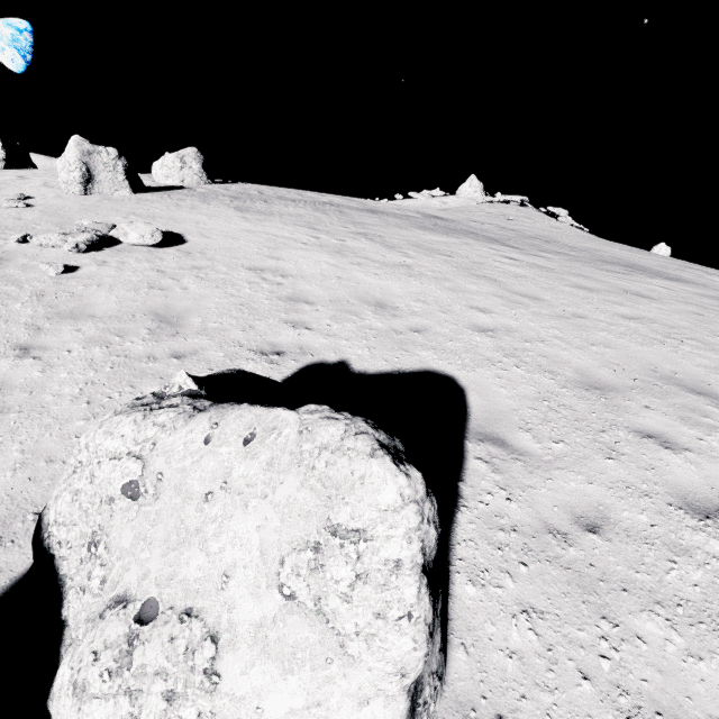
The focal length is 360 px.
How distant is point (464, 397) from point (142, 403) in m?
4.09

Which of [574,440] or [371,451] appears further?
[574,440]

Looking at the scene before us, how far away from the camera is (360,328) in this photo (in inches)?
270

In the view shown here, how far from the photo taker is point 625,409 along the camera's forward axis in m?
5.25

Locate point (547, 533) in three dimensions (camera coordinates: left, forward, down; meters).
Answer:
(-1.84, 3.51, 1.69)

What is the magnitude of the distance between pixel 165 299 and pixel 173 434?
6.22m

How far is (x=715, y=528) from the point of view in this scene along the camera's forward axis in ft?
12.0

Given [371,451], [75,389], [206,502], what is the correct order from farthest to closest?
[75,389] → [206,502] → [371,451]

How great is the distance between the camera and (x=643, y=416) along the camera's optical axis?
5148 mm

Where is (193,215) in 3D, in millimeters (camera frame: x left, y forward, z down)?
(6547, 14203, -5703)

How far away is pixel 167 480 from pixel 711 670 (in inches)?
160

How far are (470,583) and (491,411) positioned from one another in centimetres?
242

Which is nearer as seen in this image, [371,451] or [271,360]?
[371,451]

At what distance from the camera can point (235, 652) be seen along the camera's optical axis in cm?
156

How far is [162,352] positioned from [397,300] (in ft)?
16.0

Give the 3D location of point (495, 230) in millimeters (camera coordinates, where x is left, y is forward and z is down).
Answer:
(-7184, 18922, -6770)

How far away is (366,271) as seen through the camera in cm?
984

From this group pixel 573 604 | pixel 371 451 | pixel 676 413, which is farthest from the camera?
pixel 676 413

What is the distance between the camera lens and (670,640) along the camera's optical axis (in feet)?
9.21

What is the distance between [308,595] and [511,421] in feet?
13.0

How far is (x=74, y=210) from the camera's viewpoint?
532 inches

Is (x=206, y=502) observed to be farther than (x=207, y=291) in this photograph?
No

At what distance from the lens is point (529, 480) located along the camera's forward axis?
403 cm
